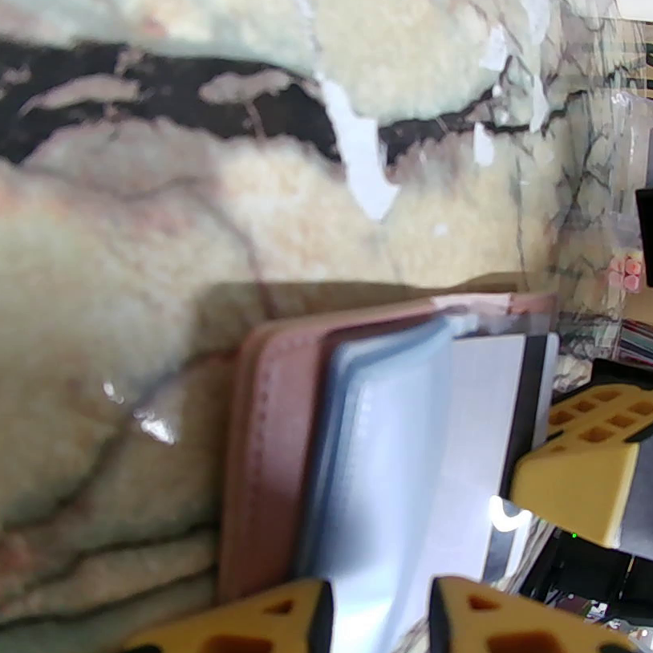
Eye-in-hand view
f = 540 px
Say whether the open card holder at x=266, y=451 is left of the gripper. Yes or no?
Yes.
